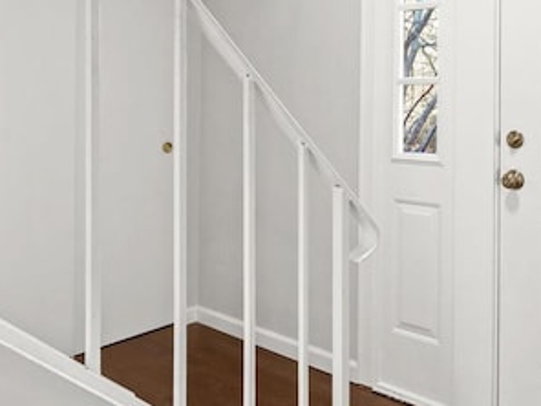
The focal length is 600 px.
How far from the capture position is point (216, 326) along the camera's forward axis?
11.3 feet

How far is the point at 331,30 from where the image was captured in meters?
2.65

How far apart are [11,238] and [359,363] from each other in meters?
1.59

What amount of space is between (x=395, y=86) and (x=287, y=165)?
0.74m

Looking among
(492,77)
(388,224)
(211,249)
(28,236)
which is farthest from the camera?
(211,249)

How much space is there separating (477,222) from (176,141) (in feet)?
4.52

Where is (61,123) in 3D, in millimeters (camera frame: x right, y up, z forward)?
(-930, 374, 2937)

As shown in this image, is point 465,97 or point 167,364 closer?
point 465,97

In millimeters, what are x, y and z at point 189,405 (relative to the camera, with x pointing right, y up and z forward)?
(-299, -783, 2538)

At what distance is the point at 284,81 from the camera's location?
2.92 metres

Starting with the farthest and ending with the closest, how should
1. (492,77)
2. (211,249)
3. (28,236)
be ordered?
(211,249), (28,236), (492,77)

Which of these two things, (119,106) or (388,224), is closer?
(388,224)

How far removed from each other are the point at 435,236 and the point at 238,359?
1191 mm

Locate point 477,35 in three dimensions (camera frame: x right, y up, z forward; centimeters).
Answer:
(75, 60, 205)

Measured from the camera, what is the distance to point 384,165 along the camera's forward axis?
245 centimetres

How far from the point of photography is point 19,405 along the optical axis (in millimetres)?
593

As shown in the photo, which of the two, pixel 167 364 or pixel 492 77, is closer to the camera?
pixel 492 77

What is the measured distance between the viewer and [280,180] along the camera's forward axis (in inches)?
117

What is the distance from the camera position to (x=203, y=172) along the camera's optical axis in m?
3.46

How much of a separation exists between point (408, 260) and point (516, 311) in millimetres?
495

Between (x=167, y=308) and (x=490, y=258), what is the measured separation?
6.32ft

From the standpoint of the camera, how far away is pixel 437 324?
232 centimetres

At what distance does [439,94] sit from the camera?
87.0 inches
